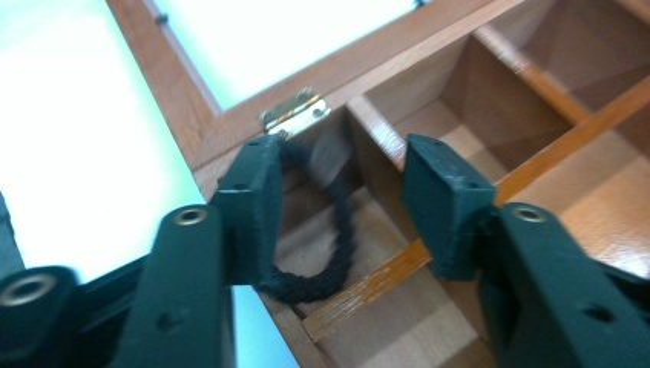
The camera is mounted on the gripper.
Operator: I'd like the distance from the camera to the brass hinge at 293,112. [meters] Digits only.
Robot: 0.138
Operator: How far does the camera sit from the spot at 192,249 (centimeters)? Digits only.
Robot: 6.4
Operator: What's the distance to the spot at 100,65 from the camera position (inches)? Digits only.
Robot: 8.4
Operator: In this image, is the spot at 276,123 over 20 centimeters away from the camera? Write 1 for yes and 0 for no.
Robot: 0
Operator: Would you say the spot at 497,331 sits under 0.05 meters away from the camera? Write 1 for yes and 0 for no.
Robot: 0
